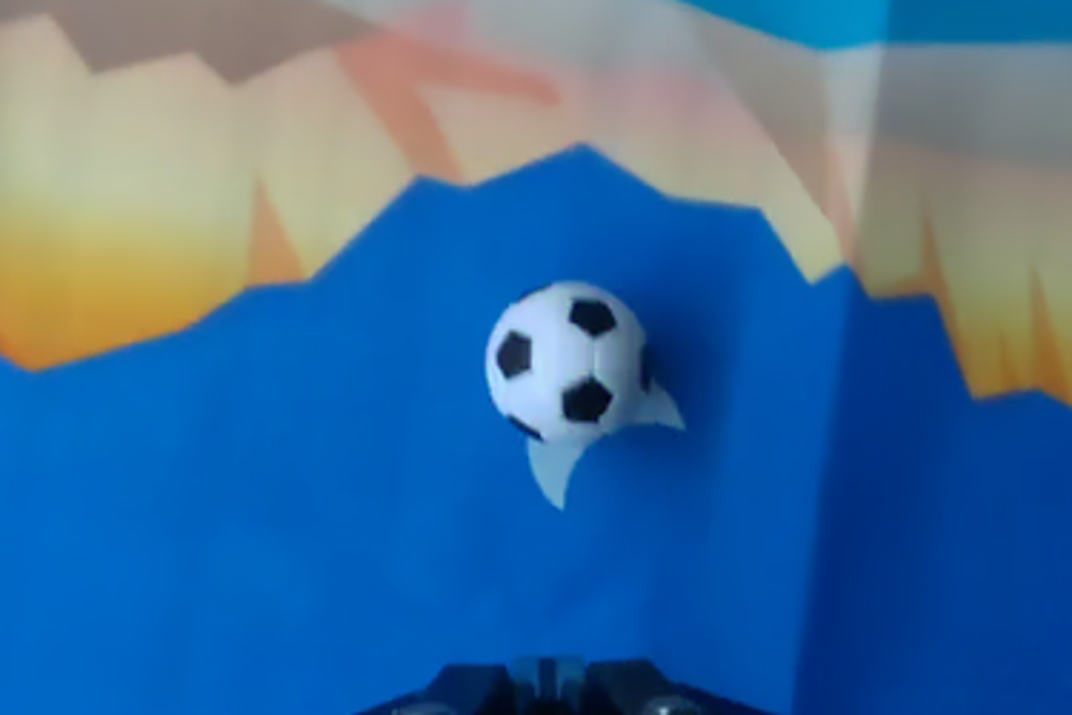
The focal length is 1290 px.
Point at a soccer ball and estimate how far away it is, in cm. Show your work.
Location: (567, 347)
Edges: (487, 363), (644, 363)
Span in the image = 644 - 487 = 157 px
Real span: about 3.3 cm
Distance from the camera = focal length * real span / span in the image = 1290 * 3.3 / 157 = 27.1 cm
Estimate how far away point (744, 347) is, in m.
0.294
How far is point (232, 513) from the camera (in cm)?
29.4
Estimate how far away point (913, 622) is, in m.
0.290
